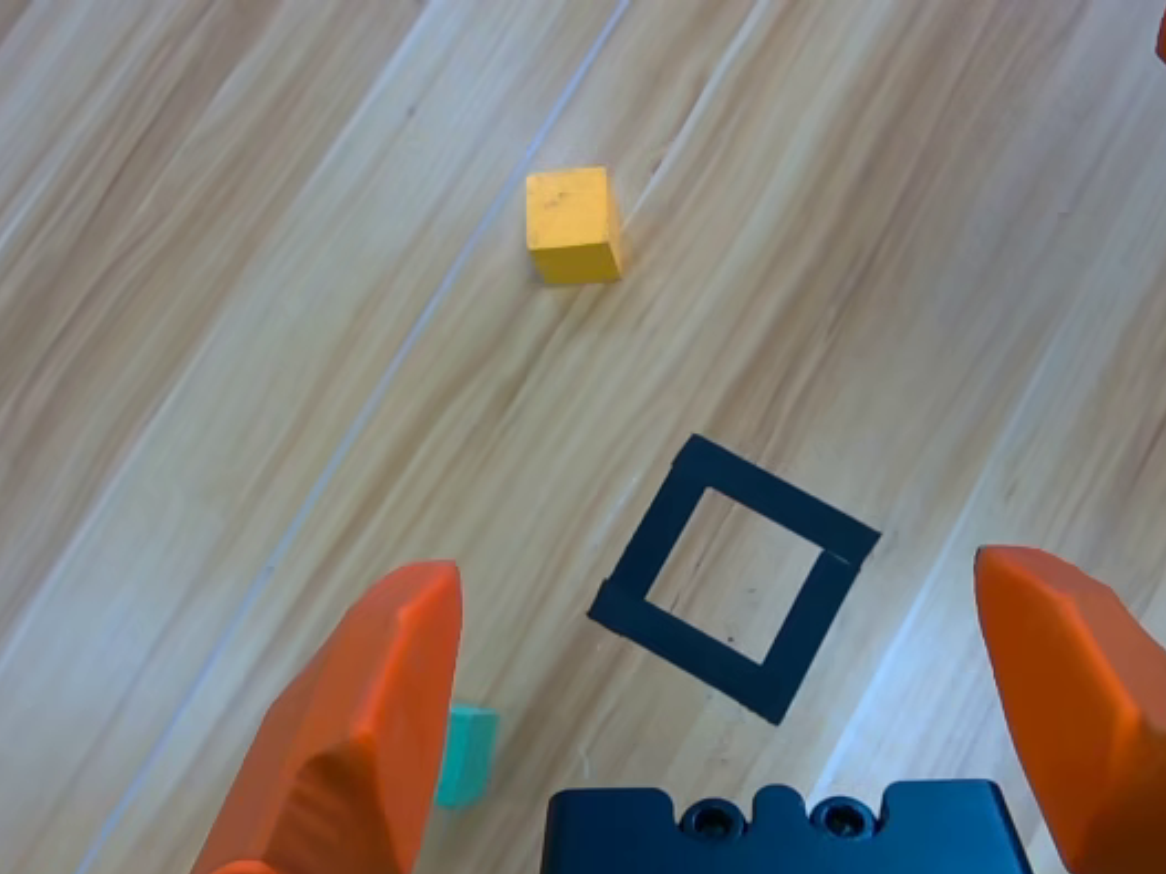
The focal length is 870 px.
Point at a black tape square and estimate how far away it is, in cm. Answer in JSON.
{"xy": [647, 534], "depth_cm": 42.0}
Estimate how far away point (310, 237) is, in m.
0.467
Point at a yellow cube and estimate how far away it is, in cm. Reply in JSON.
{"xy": [571, 226], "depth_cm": 40.8}
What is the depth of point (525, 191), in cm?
45.8
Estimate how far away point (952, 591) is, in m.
0.400
